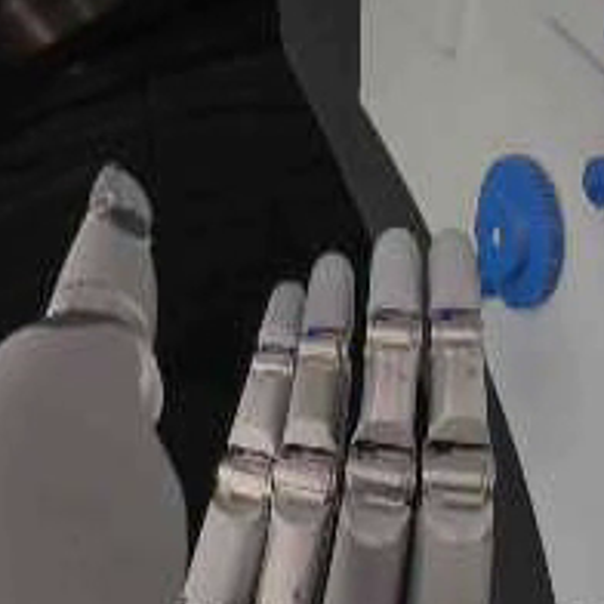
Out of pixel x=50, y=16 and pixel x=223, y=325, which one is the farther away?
pixel x=50, y=16

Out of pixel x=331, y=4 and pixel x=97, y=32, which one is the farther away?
pixel x=97, y=32

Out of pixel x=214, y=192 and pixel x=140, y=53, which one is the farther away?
pixel x=140, y=53

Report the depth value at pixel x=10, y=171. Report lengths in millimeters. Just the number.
1072

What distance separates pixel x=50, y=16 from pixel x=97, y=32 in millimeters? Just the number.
143

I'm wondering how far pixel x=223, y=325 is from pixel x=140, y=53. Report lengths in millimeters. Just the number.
789

